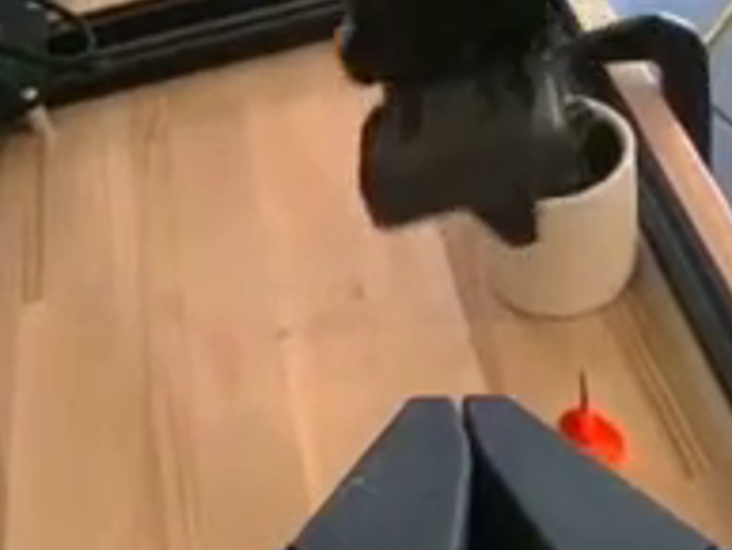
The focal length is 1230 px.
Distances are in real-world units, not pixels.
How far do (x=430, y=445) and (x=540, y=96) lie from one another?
23.9 centimetres

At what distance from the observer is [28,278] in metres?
0.664

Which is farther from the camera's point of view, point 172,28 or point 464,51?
point 172,28

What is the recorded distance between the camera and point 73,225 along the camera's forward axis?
0.688 m

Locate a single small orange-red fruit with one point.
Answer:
(589, 430)

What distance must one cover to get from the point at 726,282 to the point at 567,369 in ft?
0.270

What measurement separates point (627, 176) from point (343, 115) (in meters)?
0.227

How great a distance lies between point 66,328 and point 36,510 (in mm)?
112

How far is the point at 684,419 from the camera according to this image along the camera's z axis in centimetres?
52.3

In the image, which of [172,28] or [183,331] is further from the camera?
[172,28]

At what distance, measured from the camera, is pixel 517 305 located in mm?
581

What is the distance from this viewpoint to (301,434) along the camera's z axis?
555mm

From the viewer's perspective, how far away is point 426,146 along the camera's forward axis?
0.316 meters

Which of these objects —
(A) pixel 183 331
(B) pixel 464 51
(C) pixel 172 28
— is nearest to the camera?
(B) pixel 464 51

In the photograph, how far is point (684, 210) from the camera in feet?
1.938

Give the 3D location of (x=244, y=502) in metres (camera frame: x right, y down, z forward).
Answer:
(-0.052, 0.098, 0.534)

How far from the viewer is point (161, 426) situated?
573 millimetres

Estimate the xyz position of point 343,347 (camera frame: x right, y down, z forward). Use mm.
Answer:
(-11, 34, 589)
